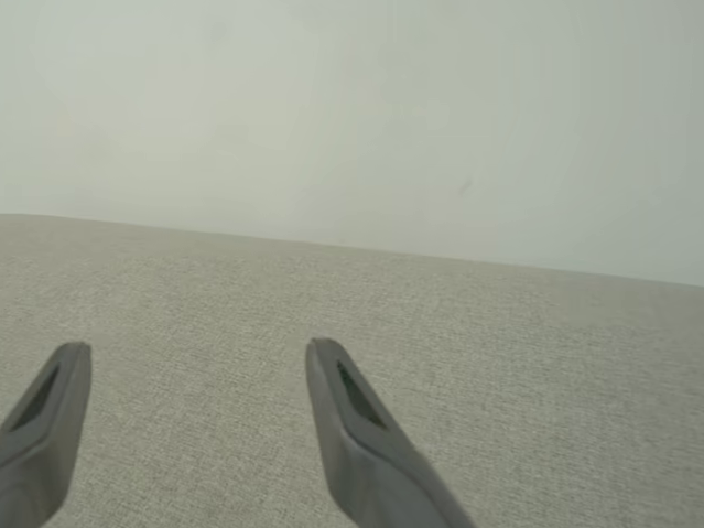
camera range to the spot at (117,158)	27in
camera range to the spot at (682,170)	22in
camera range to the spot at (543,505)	8in
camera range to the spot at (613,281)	15in
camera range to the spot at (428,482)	3in
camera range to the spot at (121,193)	28in
